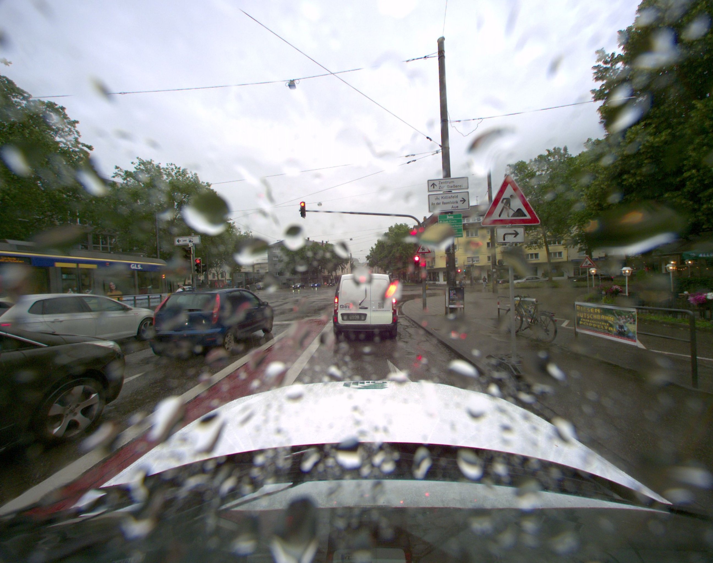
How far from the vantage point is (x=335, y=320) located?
701 cm

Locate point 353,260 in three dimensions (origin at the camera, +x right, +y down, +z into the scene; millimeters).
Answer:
(-215, -506, 6997)

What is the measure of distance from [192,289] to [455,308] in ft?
32.0

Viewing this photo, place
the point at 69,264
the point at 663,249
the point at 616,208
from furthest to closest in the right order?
the point at 663,249 → the point at 616,208 → the point at 69,264

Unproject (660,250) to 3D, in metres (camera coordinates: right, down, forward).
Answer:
(21.07, -2.09, 18.82)

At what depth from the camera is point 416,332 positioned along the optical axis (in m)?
7.92

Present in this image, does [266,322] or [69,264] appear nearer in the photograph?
[266,322]

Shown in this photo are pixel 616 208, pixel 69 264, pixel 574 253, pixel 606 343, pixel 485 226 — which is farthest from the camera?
pixel 574 253

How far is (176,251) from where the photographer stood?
43.6 m

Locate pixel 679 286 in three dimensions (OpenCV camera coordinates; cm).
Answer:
(1881, 35, 1576)

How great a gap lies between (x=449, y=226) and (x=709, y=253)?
30.5 feet

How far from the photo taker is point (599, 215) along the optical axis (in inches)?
808

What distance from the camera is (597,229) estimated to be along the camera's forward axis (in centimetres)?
1934

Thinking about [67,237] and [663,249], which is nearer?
[663,249]

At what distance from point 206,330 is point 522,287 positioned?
3522 centimetres

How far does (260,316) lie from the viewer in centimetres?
756

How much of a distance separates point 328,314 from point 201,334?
9.43ft

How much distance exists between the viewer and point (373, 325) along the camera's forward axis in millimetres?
6886

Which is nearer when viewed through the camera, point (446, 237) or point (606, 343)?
point (606, 343)

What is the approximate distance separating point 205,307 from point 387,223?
8.46m

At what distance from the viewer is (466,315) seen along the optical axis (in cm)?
1157

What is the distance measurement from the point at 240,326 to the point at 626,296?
1636cm

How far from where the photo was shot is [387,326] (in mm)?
6942
